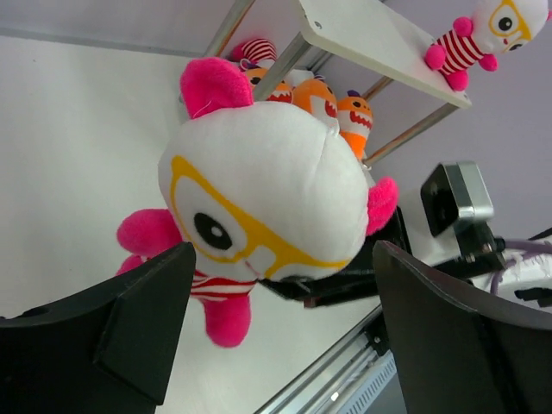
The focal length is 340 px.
Query: What's the as-the-crow-flies distance from pixel (493, 190) to pixel (252, 313), in mm? A rough figure will do.
Result: 659 millimetres.
Query: Find a doll. Give the pixel, then the depth in mm. Don't guess: give None if it isn't shown.
Result: (258, 198), 144 millimetres
Query: Can you tell how far pixel (89, 59) is from the camera, in mm? A rough figure will do.
Result: 605 millimetres.
